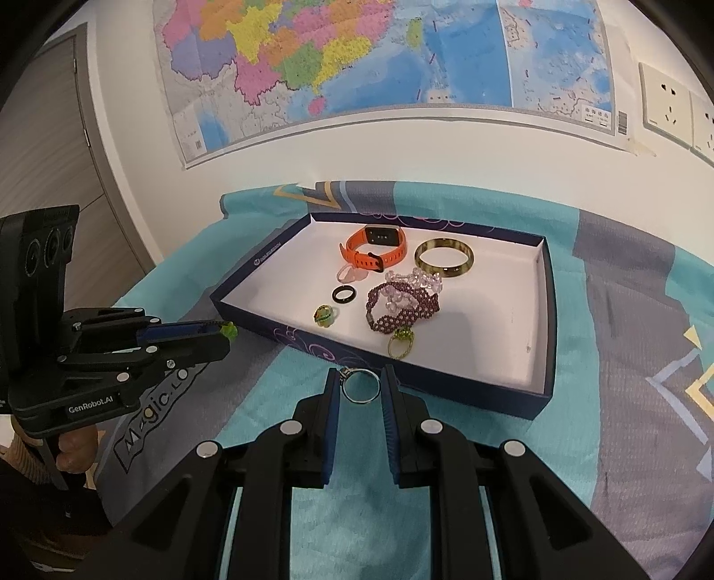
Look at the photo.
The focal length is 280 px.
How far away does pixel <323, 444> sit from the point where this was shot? 0.075 m
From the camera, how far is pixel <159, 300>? 0.333 m
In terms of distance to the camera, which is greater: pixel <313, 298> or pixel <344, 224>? Pixel <344, 224>
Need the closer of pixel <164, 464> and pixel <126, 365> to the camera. Pixel <126, 365>
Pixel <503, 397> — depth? 0.134 m
